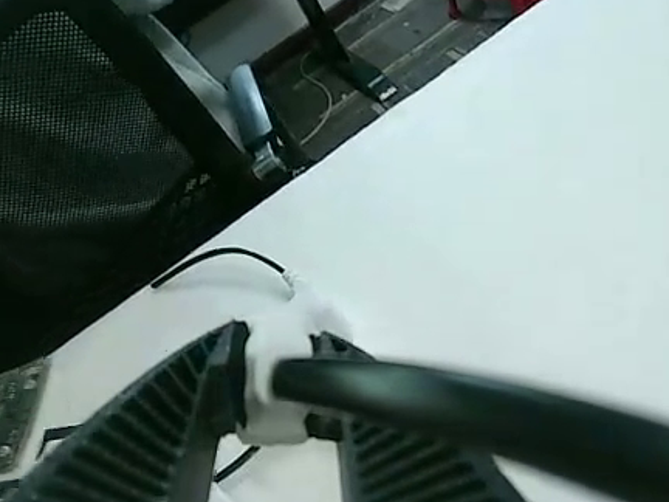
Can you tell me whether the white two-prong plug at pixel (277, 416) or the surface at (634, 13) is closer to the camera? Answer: white two-prong plug at pixel (277, 416)
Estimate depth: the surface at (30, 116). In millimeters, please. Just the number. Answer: 646
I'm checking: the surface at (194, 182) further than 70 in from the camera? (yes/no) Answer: No
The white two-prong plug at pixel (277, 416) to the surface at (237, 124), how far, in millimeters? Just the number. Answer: 834
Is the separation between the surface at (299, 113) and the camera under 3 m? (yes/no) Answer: Yes
